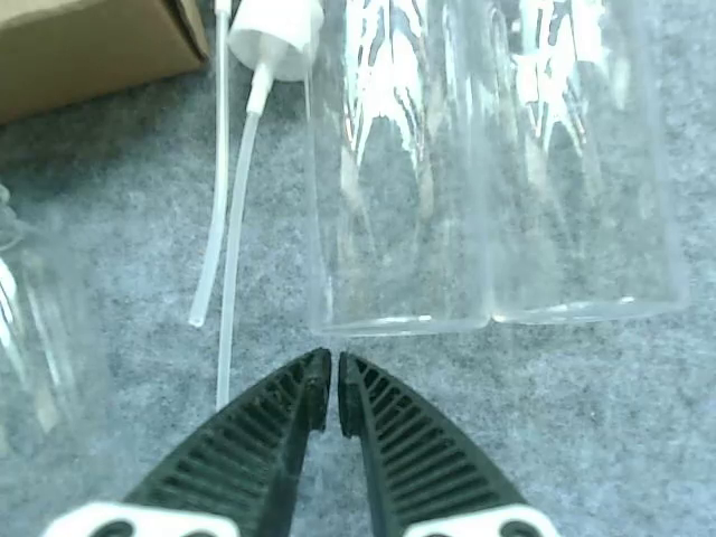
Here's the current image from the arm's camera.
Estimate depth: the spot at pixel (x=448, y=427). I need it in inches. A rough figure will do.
Approx. 4 inches
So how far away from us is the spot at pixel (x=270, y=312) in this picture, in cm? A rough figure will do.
Approx. 14 centimetres
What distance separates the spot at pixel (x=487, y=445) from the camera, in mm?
Approx. 134 millimetres
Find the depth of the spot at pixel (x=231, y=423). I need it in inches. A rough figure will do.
Approx. 4 inches
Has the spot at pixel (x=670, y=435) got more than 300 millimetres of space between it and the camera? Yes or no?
No
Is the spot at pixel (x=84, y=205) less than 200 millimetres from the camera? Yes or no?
Yes
